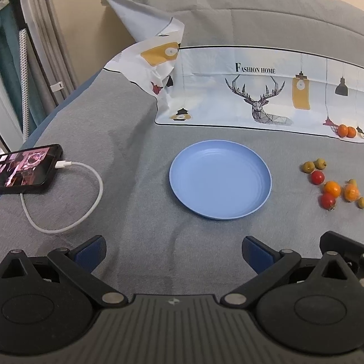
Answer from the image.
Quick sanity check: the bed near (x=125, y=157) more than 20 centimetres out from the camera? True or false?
true
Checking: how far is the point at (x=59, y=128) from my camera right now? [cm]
about 28 centimetres
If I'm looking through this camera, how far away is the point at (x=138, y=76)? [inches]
about 18 inches
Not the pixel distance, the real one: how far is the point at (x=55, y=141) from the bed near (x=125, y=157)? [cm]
about 13 centimetres
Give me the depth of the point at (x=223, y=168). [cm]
about 42 centimetres
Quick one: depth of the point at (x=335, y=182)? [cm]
about 38 centimetres
